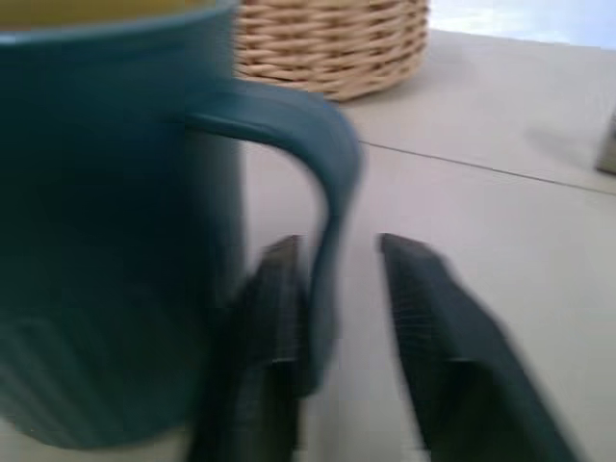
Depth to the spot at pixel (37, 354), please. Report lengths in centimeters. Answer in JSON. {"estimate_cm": 7.7}
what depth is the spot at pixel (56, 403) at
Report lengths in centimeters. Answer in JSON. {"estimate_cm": 8.7}
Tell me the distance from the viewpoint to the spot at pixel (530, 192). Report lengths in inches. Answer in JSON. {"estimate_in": 8.2}
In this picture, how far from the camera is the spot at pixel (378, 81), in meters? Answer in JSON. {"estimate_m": 0.305}
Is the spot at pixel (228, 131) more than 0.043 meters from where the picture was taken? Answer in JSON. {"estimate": true}
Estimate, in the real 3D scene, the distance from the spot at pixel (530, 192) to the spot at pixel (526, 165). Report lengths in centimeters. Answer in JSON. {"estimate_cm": 3.0}
